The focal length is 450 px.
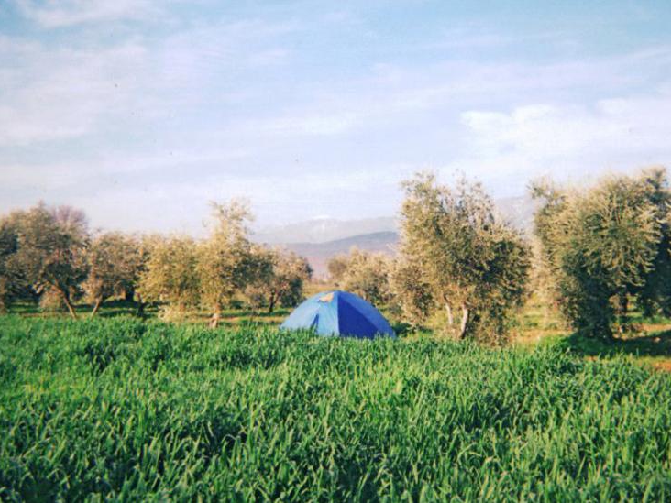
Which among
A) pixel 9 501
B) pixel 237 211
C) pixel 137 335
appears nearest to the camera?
pixel 9 501

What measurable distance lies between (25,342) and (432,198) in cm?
1500

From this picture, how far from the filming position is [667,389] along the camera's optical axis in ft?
20.0

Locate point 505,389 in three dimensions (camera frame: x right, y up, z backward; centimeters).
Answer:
(229, -186, -587)

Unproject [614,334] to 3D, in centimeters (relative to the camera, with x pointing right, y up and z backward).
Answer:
(1692, -507, -2593)

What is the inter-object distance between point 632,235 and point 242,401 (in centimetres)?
2349

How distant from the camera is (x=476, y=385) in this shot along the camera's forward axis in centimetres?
583

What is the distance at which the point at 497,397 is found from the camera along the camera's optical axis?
222 inches

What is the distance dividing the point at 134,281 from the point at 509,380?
38606 millimetres

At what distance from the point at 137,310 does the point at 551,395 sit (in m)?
44.3

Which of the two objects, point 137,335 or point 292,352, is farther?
point 137,335

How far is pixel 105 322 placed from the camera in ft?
40.1

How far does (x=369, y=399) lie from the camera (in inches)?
213

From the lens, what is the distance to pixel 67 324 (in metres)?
12.2

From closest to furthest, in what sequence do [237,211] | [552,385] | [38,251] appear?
1. [552,385]
2. [237,211]
3. [38,251]

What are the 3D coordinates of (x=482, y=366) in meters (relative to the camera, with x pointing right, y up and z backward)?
(2.39, -1.88, -7.11)

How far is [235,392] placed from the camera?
18.4 feet

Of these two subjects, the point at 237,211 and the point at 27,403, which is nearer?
the point at 27,403

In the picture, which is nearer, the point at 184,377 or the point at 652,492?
the point at 652,492

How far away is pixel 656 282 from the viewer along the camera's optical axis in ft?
77.9

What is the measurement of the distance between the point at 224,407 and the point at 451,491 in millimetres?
2697

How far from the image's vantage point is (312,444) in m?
4.09

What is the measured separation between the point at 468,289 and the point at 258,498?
17.3 m
